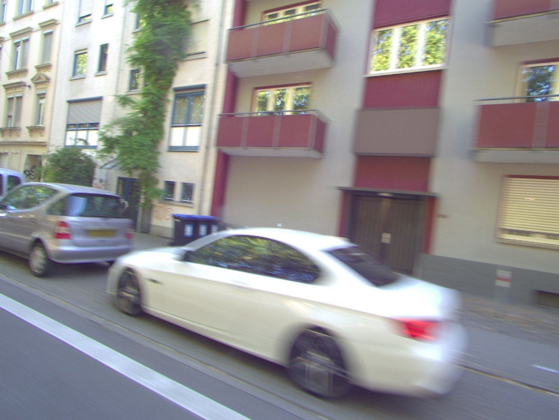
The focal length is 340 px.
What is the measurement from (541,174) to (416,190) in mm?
2757

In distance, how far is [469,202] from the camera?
9.08 meters

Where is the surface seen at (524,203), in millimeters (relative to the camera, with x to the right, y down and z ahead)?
(5937, -154, 8630)

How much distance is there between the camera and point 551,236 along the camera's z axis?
8405mm

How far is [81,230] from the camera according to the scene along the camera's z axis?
5.87m

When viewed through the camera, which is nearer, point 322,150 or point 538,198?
point 538,198

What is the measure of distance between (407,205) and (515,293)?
3.26 m

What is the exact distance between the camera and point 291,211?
11680mm

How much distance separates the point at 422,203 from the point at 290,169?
4299mm

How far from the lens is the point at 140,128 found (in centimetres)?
1344

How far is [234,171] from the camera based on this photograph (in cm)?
1279

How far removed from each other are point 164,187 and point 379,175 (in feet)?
27.9

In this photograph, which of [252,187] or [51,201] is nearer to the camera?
[51,201]

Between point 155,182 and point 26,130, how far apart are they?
470 inches

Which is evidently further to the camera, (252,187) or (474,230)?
(252,187)

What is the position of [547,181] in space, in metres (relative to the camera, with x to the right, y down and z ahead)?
(6.34, -0.63, 8.46)

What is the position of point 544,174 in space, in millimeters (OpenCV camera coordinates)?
(6215, -795, 8372)

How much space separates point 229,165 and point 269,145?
2.57 meters

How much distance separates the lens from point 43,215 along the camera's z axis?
5.83 metres

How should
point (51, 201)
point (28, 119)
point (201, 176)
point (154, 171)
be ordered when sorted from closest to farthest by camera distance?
point (51, 201) < point (201, 176) < point (154, 171) < point (28, 119)

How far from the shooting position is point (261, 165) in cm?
1227

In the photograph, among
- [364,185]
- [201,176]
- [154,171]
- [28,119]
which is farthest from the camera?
[28,119]

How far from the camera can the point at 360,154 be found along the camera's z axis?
1084 centimetres
